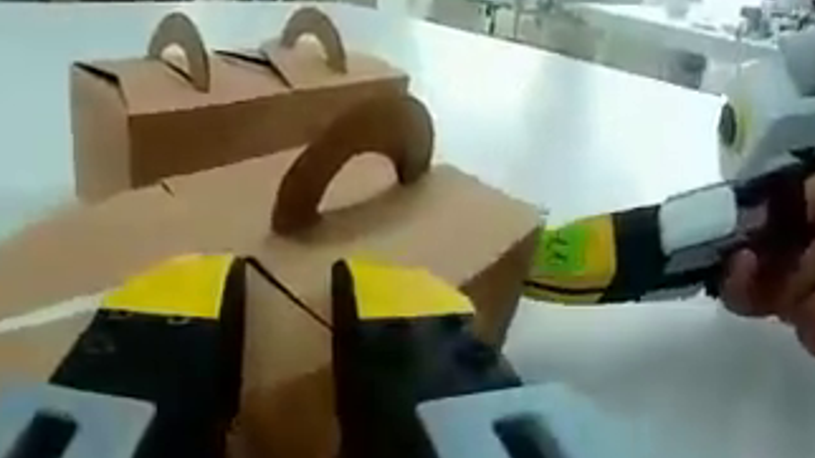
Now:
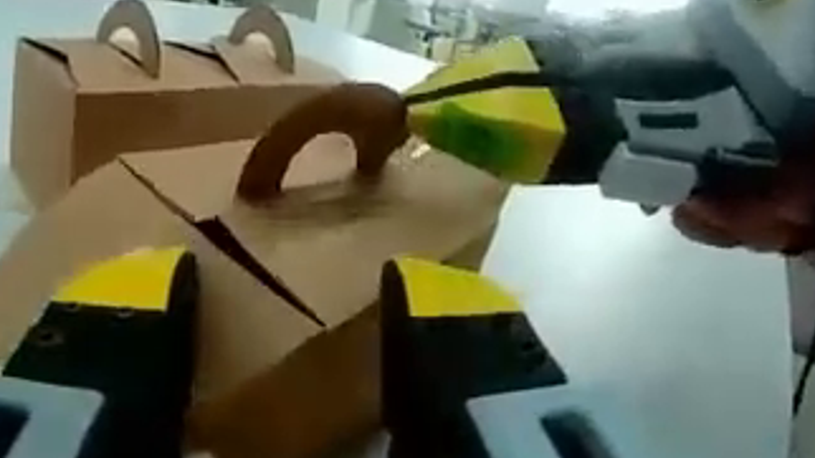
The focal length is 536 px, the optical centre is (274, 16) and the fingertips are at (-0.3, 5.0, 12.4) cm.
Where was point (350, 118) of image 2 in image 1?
[382, 137]
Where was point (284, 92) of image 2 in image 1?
[334, 96]
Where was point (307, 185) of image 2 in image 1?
[346, 206]
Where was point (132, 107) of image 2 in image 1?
[184, 123]
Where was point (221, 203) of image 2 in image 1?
[263, 221]
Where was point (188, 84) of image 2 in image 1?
[238, 96]
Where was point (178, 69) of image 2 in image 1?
[228, 80]
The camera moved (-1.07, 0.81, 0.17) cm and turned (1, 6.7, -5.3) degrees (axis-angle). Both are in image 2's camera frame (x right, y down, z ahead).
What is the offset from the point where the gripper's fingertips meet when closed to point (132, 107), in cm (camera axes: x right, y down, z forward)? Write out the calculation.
Same point in image 1: (184, 123)
Lens distortion: too large to triangulate
Depth by eye ≈ 24.2 cm
Right of the camera ≈ -6.6 cm
Down from the camera ≈ 4.2 cm
From the fingertips = (right, down, depth) − fingertips = (-6.6, 4.2, 24.2) − (-0.3, 5.0, 12.4) = (-6.3, -0.8, 11.8) cm
Would the fingertips close on that exact spot? no
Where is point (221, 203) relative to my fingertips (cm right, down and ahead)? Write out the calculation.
Same point in image 1: (263, 221)
Lens distortion: small
With the camera's turn undone = (263, 221) rotated by (-1, -6.7, 5.3) degrees = (180, 229)
Shift in x = 180 − 221 = -41 px
Pixels from centre = 180 − 274 = -94 px
Depth = (focal length × move right − pixels from centre × move ahead) / shift = (536 × (-1.07) − (-94) × 0.17) / (-41) = (-573.52 − (-15.98)) / (-41) = -557.54 / (-41) = 13.6 cm
Right of the camera ≈ -1.4 cm
Down from the camera ≈ 5.0 cm
From the fingertips = (right, down, depth) − fingertips = (-1.4, 5.0, 13.6) − (-0.3, 5.0, 12.4) = (-1.1, 0.0, 1.2) cm
Would the fingertips close on that exact spot? maybe
